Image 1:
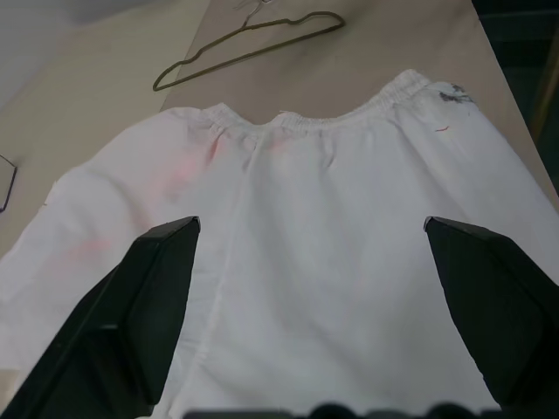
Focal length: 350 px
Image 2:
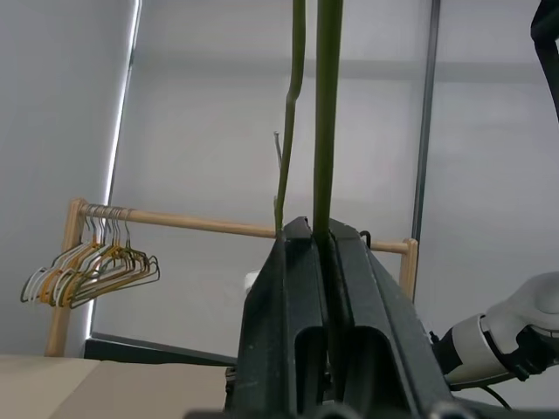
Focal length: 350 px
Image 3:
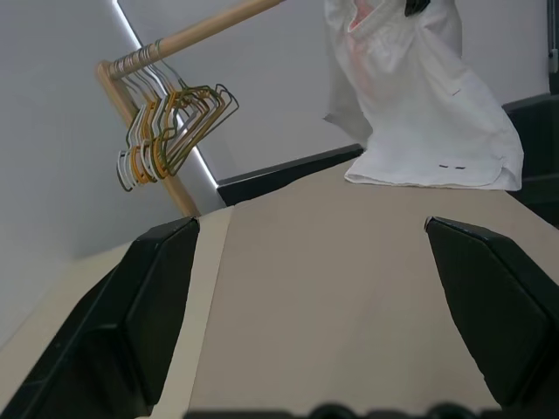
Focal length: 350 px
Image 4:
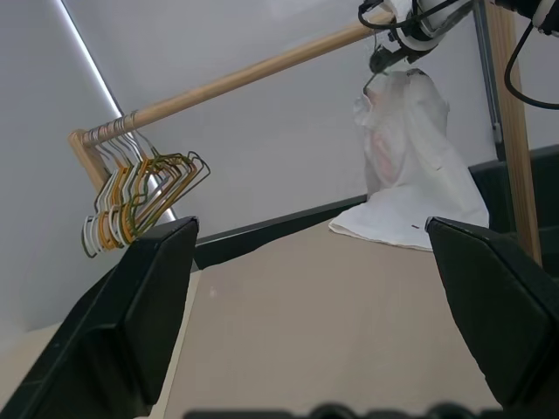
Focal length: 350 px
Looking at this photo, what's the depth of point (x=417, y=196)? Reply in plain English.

Point (x=417, y=196) sits about 54.2 cm away.

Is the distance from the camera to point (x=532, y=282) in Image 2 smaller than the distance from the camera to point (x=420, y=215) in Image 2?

Yes.

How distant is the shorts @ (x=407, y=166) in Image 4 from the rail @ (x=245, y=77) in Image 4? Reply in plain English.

About 32.6 cm, straight-line.

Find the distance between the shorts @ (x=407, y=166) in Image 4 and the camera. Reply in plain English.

About 54.9 cm.

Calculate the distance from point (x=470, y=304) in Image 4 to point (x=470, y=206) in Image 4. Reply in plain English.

It's about 45.6 cm.

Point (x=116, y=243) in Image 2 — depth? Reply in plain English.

Around 75.4 cm.

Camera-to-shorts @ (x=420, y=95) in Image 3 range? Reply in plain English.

Around 51.7 cm.

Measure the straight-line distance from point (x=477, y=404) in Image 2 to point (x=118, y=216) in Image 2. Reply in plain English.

They're about 75.7 cm apart.

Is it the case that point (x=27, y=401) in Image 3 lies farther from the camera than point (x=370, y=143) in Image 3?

No.

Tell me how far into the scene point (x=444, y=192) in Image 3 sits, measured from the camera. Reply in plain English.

Its depth is about 44.3 cm.

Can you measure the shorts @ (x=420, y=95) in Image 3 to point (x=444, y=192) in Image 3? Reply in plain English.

Looks like 17.0 cm.

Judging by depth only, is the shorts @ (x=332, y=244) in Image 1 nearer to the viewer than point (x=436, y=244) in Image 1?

No.

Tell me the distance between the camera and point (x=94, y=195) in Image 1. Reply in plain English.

The camera is 32.4 cm from point (x=94, y=195) in Image 1.

